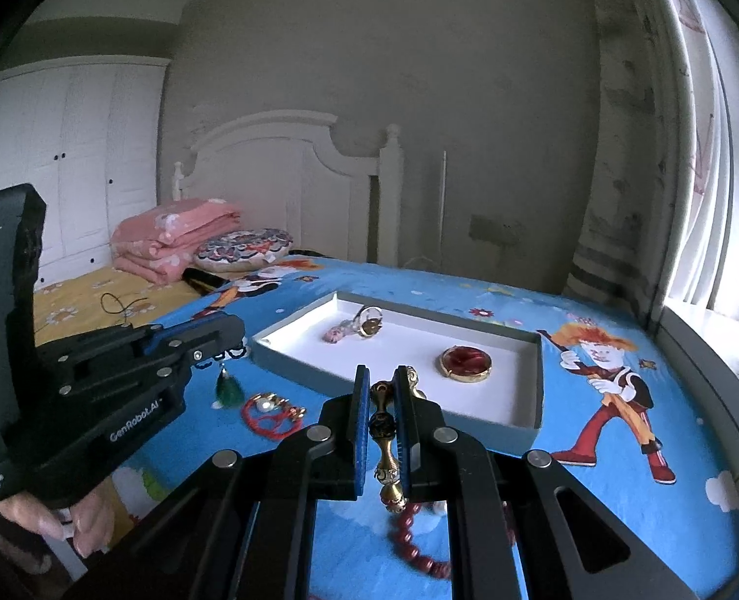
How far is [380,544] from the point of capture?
14.1 centimetres

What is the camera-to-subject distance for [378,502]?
0.173 metres

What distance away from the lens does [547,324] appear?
427mm

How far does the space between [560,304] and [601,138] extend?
20.83 inches

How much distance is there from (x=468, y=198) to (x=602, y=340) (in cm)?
74.1

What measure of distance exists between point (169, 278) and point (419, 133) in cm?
112.6

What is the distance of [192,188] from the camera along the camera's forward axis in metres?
1.529

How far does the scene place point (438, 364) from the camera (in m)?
0.327

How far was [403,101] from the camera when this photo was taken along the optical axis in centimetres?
94.5

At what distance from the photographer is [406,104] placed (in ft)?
3.096

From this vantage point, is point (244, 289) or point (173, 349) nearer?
point (173, 349)

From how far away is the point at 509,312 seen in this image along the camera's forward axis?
469mm

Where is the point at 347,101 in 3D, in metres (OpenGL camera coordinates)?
(-0.093, 0.798, -1.028)

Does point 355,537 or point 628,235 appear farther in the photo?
point 628,235

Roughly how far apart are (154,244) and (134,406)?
128.2 cm

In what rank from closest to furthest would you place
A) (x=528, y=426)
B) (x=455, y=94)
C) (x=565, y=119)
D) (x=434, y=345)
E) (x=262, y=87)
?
1. (x=528, y=426)
2. (x=434, y=345)
3. (x=565, y=119)
4. (x=455, y=94)
5. (x=262, y=87)

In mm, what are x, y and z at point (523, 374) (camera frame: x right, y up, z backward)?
(171, -84, -299)

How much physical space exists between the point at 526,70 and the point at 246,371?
1184 mm

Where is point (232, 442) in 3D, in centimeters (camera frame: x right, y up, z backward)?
(-11.6, -11.8, -21.4)

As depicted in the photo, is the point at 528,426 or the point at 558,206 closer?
the point at 528,426

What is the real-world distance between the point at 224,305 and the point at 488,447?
446mm

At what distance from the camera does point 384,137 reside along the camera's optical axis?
1022 mm

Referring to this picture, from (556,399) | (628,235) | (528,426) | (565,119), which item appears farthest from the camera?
(565,119)
